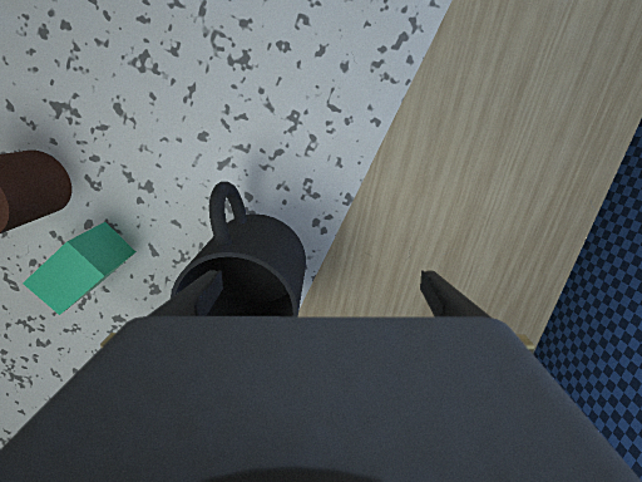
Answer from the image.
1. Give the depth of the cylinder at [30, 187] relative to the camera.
Relative to the camera, the cylinder at [30, 187] sits at a depth of 26.6 cm.
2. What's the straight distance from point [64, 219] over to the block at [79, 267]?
The actual distance between point [64, 219] and the block at [79, 267] is close to 6.7 cm.
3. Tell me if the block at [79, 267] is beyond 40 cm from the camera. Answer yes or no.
No
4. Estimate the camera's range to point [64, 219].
Measured from the camera, point [64, 219] is 31.8 cm away.
